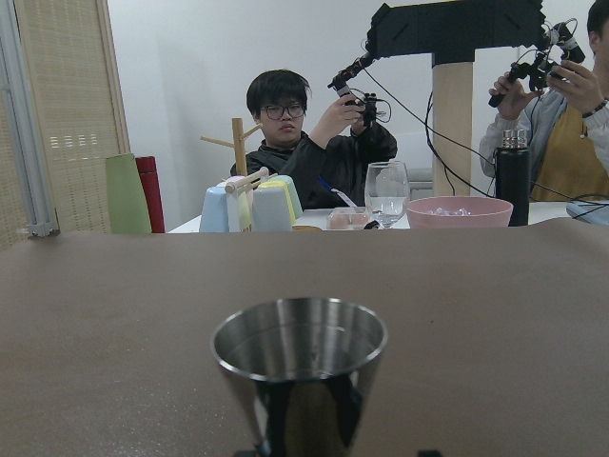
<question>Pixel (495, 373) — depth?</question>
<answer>Approx. 29.7 cm.</answer>
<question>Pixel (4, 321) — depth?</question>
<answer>Approx. 42.9 cm.</answer>
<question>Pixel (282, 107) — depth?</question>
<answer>Approx. 146.5 cm.</answer>
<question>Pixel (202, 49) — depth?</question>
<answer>Approx. 252.8 cm.</answer>
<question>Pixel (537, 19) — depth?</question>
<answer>Approx. 109.7 cm.</answer>
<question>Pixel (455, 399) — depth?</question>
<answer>Approx. 27.2 cm.</answer>
